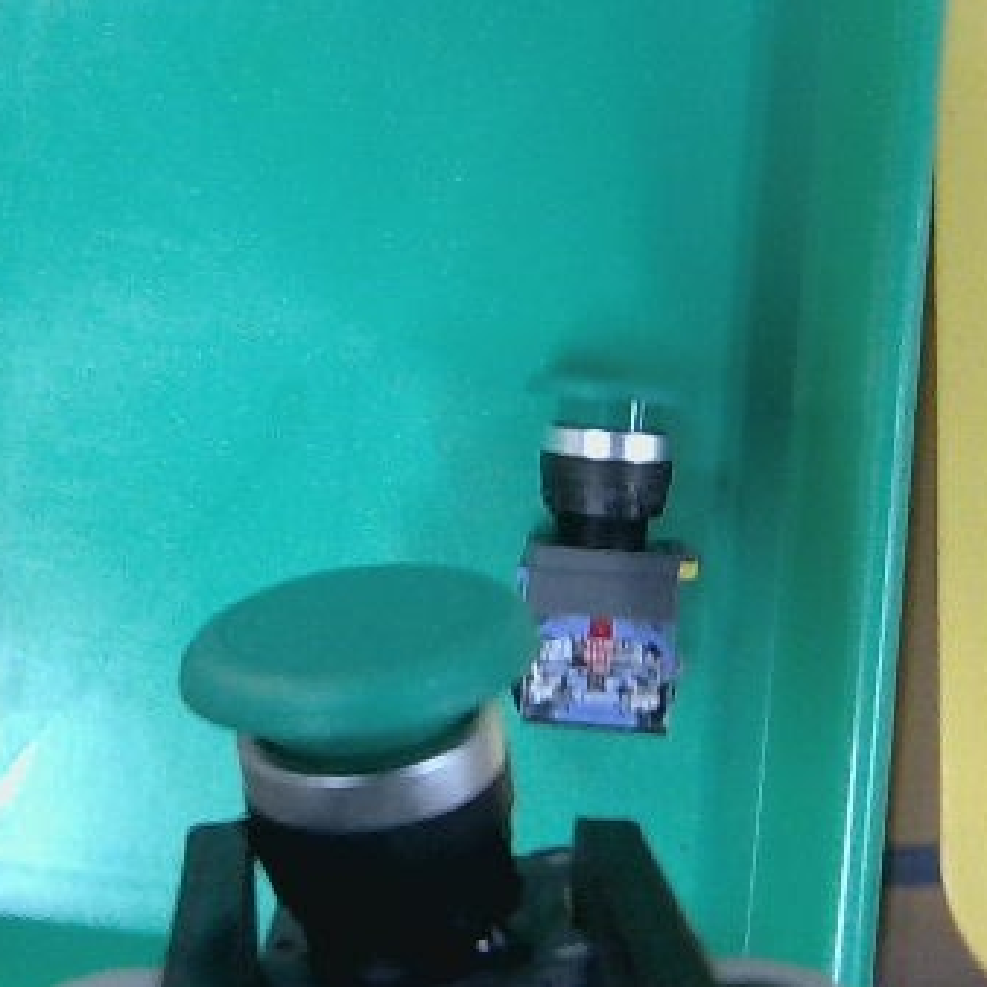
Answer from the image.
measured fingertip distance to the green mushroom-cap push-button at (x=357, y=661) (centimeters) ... 3.8
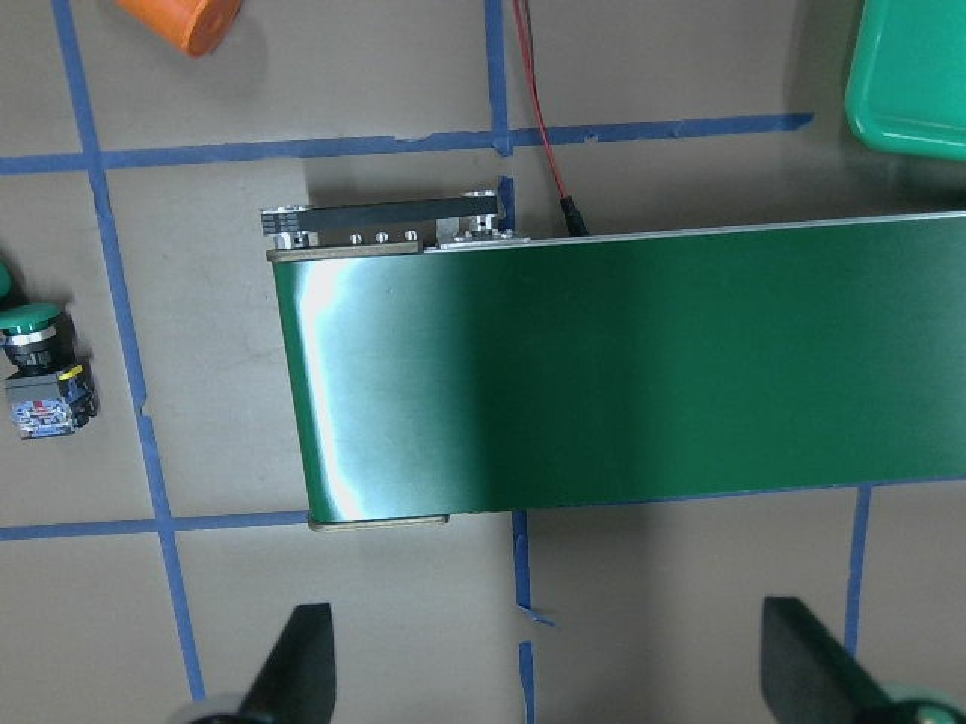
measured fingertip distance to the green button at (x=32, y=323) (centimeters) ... 37.6
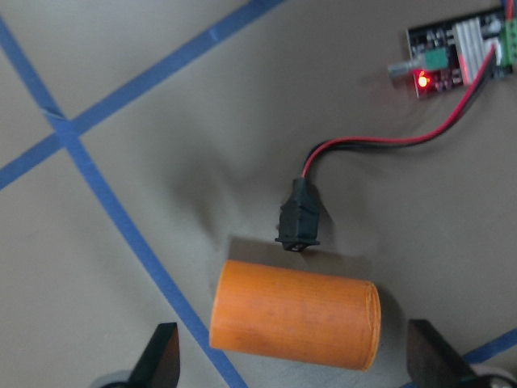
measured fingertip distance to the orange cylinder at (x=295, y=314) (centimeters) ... 2.4
